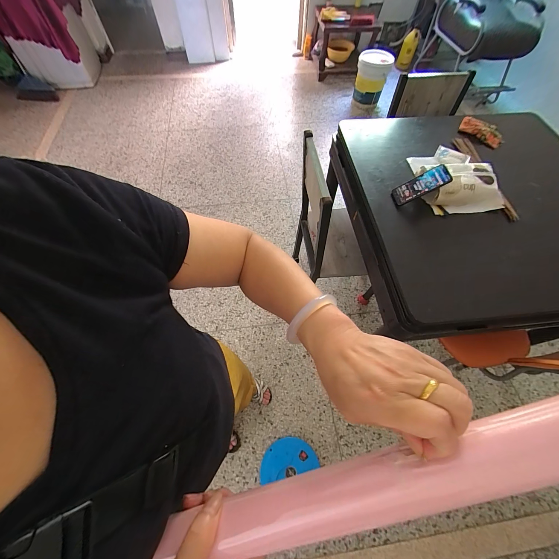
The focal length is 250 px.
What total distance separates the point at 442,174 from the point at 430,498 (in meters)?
0.862

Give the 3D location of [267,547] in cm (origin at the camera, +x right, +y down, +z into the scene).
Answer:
(-1.0, 21.5, 19.8)

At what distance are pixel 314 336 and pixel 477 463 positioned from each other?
144mm

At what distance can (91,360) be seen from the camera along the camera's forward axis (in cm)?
16.1

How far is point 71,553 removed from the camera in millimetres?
144

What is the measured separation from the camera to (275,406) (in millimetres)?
1220

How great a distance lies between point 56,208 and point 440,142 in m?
1.249

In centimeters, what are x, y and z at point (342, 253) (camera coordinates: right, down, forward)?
(29.4, -12.2, 114.7)

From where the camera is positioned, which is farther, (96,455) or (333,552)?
(333,552)

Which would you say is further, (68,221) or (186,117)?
(186,117)

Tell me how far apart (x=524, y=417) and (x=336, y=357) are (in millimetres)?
133

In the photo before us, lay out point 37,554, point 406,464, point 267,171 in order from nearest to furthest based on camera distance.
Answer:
point 37,554 < point 406,464 < point 267,171

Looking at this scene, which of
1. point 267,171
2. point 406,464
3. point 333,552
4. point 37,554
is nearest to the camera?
point 37,554

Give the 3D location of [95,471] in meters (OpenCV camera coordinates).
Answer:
(-0.121, 0.126, 0.162)

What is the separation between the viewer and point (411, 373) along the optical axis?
0.598ft

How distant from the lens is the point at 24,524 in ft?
0.439

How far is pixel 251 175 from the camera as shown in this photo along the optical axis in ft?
6.610

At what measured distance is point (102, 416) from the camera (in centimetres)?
16.7

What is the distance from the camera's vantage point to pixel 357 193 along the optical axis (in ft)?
3.081

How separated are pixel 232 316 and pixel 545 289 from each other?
50.36 inches

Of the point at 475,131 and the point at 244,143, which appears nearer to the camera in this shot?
the point at 475,131

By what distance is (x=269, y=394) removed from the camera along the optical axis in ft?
3.950

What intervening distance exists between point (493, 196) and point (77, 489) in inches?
44.57
